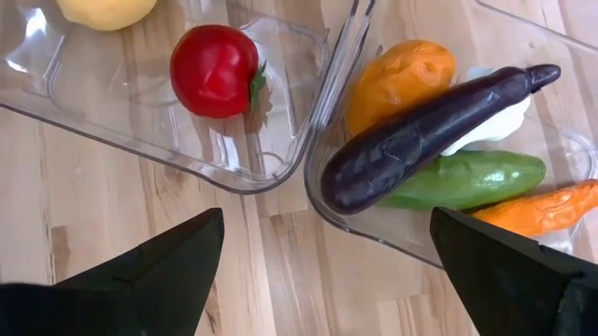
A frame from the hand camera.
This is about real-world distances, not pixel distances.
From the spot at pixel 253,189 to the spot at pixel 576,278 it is 9.0 in.
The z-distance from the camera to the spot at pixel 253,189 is 10.4 in.
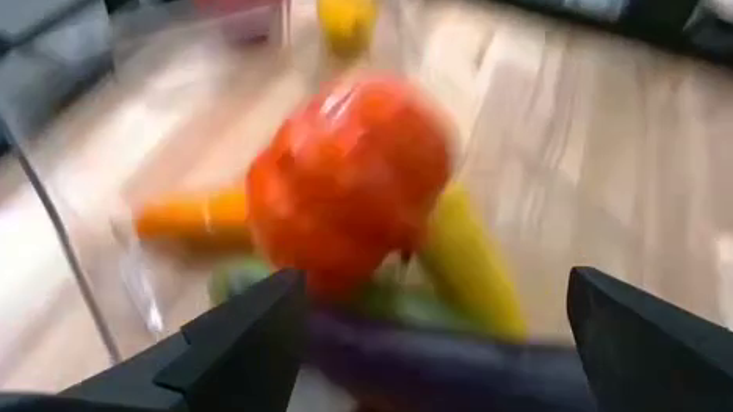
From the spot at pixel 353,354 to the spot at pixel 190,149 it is 8.2 in.
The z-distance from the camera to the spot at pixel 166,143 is 12.6 in.
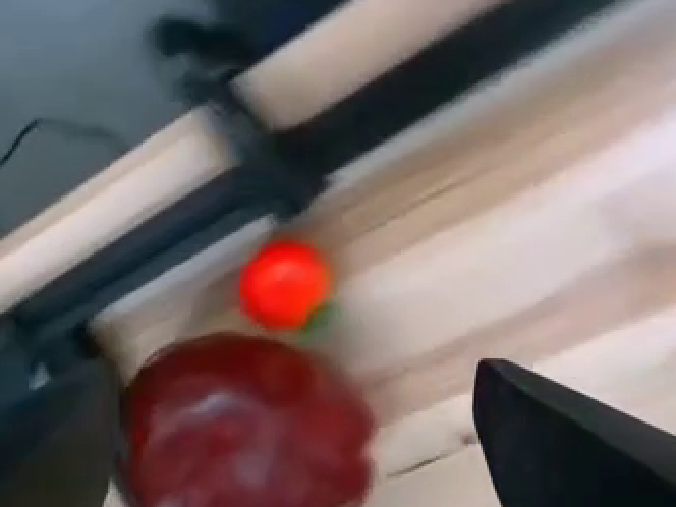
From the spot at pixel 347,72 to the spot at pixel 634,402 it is 6.0 in.
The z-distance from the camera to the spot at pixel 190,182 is 9.8 in.
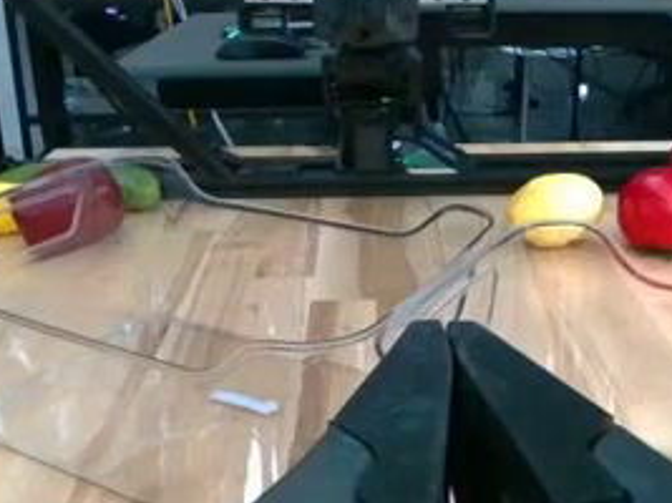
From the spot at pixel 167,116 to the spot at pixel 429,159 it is 9.9 in.
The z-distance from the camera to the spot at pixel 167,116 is 29.7 in.
